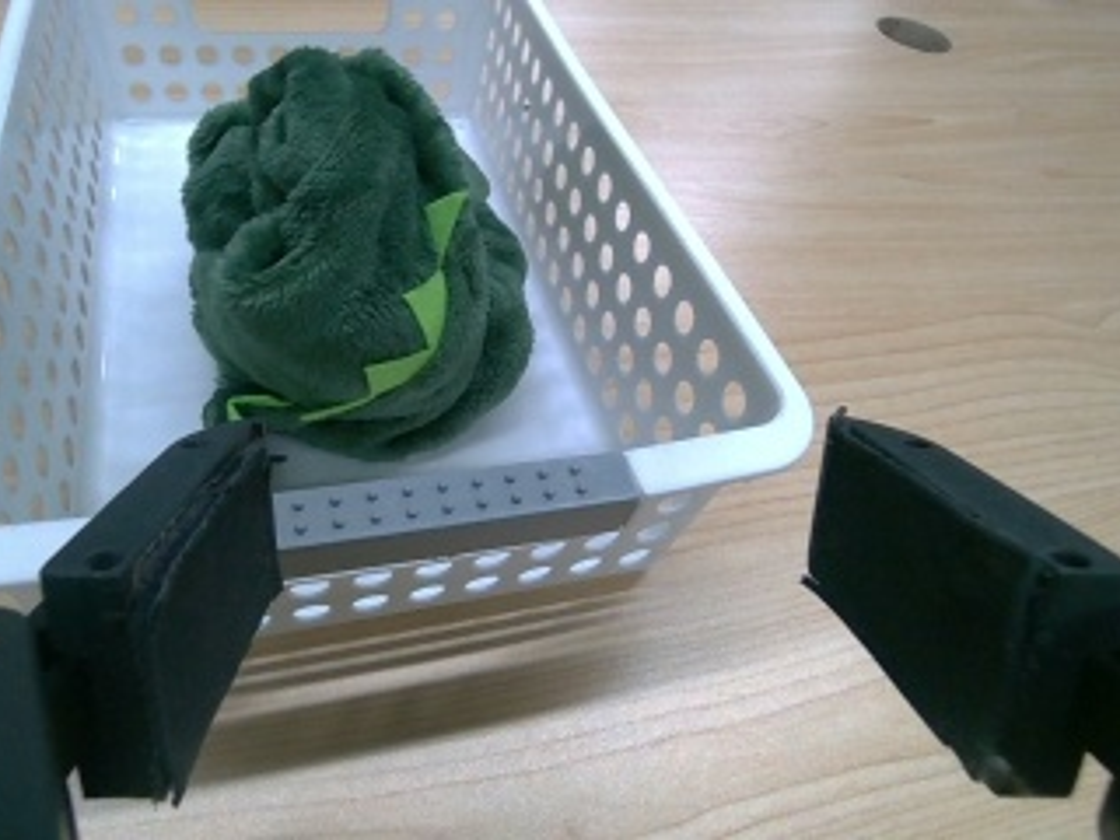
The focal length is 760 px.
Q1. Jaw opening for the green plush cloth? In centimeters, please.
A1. ~9.9 centimetres

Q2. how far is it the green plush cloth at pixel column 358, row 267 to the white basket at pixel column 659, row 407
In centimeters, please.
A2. ~9.5 centimetres

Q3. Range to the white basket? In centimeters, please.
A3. ~21.0 centimetres

